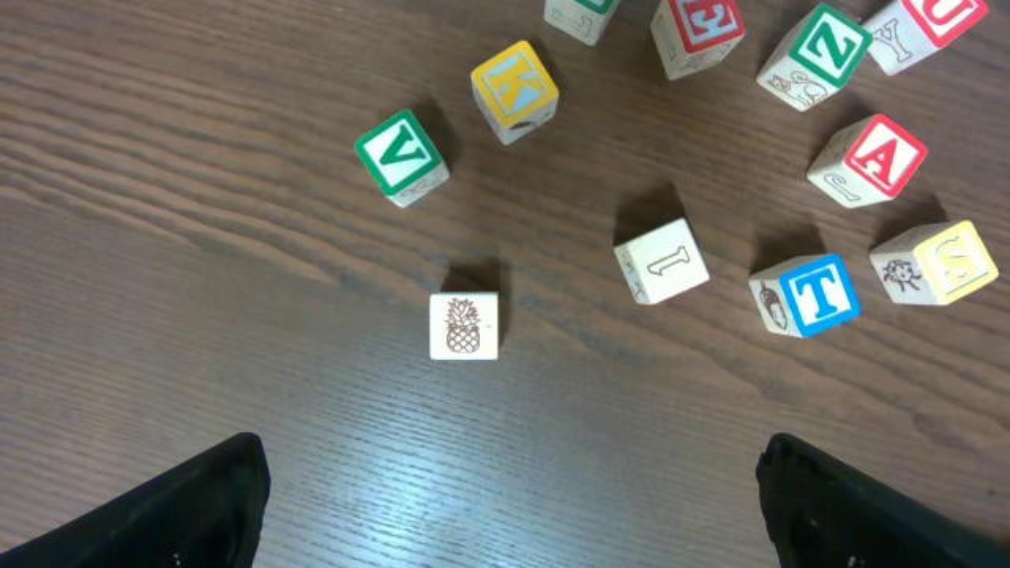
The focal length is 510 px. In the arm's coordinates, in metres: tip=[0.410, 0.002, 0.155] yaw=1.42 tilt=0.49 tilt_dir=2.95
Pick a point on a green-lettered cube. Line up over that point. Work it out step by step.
Green-lettered cube: pixel (398, 152)
Spot straight below the gripper: (498, 362)
Error right in the picture ≈ -0.046 m
Error up in the picture ≈ 0.096 m
Picture right, in the arm's axes = (cos(yaw), sin(yaw)) = (cos(1.42), sin(1.42)) = (0.150, 0.989)
Picture up, in the arm's axes = (-sin(yaw), cos(yaw)) = (-0.989, 0.150)
Move = error right × picture right + error up × picture up = -0.046 × (0.150, 0.989) + 0.096 × (-0.989, 0.150) = (-0.102, -0.031) m
Target = tip + move = (0.410, 0.002) + (-0.102, -0.031) = (0.308, -0.029) m
Length of the move = √((-0.102)² + (-0.031)²) = 0.107 m
Lined up to begin with (within 0.02 m)? 0.107 ≥ 0.02, so no
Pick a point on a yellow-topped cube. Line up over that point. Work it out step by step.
Yellow-topped cube: pixel (516, 93)
Spot straight below the gripper: (498, 362)
Error right in the picture ≈ 0.007 m
Error up in the picture ≈ 0.123 m
Picture right, in the arm's axes = (cos(yaw), sin(yaw)) = (cos(1.42), sin(1.42)) = (0.150, 0.989)
Picture up, in the arm's axes = (-sin(yaw), cos(yaw)) = (-0.989, 0.150)
Move = error right × picture right + error up × picture up = 0.007 × (0.150, 0.989) + 0.123 × (-0.989, 0.150) = (-0.121, 0.025) m
Target = tip + move = (0.410, 0.002) + (-0.121, 0.025) = (0.289, 0.027) m
Length of the move = √((-0.121)² + 0.025²) = 0.124 m
Lined up to begin with (within 0.02 m)? 0.124 ≥ 0.02, so no
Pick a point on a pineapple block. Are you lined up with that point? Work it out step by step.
Pineapple block: pixel (461, 313)
Spot straight below the gripper: (498, 362)
Error right in the picture ≈ -0.017 m
Error up in the picture ≈ 0.025 m
Picture right, in the arm's axes = (cos(yaw), sin(yaw)) = (cos(1.42), sin(1.42)) = (0.150, 0.989)
Picture up, in the arm's axes = (-sin(yaw), cos(yaw)) = (-0.989, 0.150)
Move = error right × picture right + error up × picture up = -0.017 × (0.150, 0.989) + 0.025 × (-0.989, 0.150) = (-0.027, -0.013) m
Target = tip + move = (0.410, 0.002) + (-0.027, -0.013) = (0.383, -0.011) m
Length of the move = √((-0.027)² + (-0.013)²) = 0.030 m
Lined up (within 0.02 m)? 0.030 ≥ 0.02, so no
